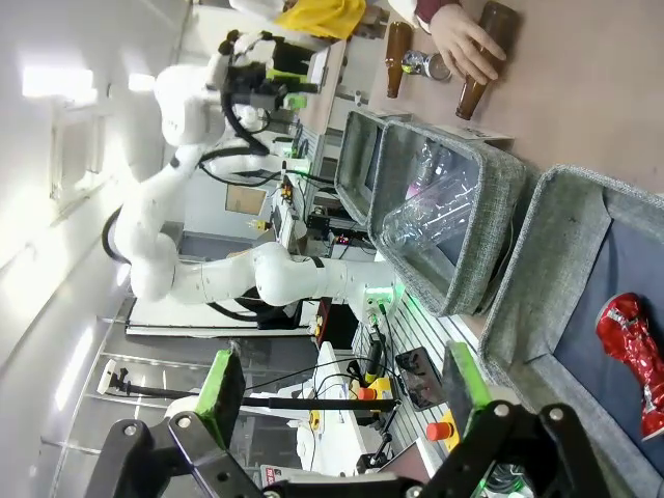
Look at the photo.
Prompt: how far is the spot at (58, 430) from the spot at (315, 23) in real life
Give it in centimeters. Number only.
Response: 366.5

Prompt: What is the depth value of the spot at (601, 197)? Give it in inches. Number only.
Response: 11.8

